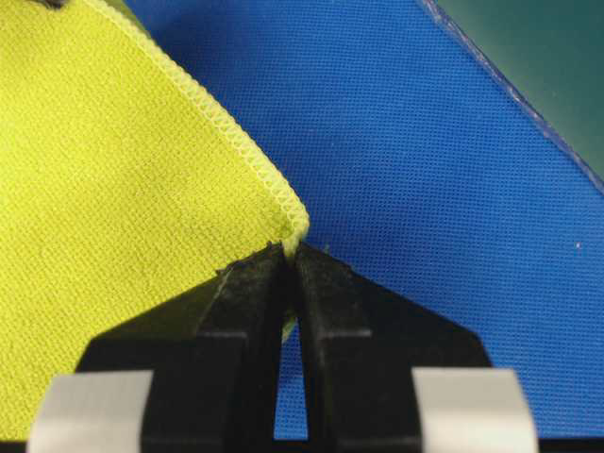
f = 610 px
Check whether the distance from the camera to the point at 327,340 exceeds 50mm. yes
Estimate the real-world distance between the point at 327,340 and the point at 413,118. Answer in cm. roughly 14.4cm
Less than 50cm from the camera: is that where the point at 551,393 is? yes
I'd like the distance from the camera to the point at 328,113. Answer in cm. roughly 21.8cm
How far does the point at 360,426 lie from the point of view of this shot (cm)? roughly 7.7cm
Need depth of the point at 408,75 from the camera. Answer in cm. roughly 22.0cm
